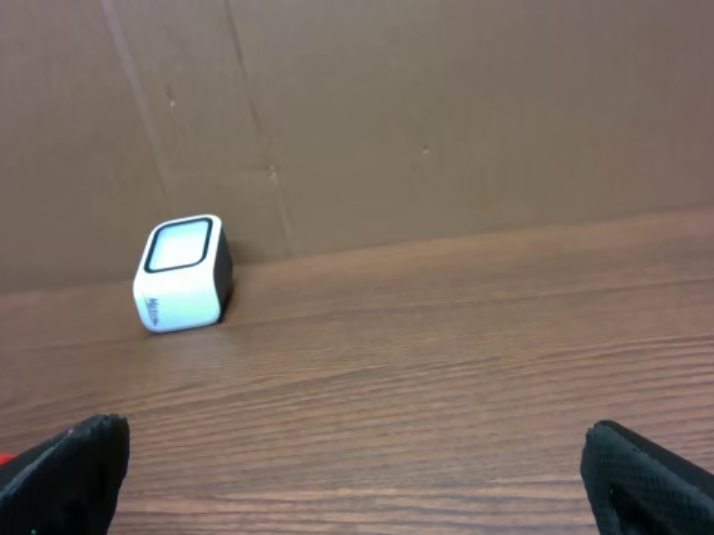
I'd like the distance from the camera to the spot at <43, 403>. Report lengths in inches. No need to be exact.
Around 18 in
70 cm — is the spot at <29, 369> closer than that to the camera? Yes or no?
Yes
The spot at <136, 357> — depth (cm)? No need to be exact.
Around 49 cm
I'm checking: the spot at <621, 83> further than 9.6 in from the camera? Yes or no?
Yes
